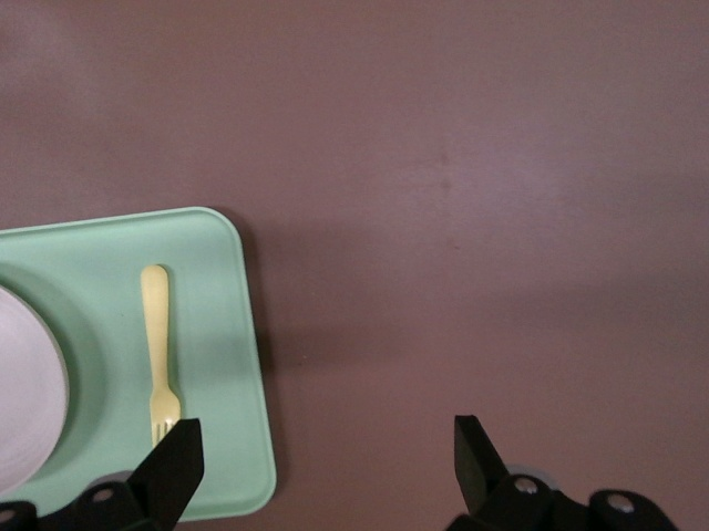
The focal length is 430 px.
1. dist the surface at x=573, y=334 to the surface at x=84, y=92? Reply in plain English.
roughly 44.6 cm
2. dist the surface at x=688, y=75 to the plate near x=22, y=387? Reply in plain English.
roughly 60.2 cm
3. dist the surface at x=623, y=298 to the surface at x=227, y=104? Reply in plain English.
roughly 36.1 cm
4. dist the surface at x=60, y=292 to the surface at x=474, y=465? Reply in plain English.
roughly 36.5 cm
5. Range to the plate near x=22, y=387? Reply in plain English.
About 36.0 cm from the camera.
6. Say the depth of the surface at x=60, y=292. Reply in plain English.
That's 35.3 cm.
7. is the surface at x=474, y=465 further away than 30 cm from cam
No
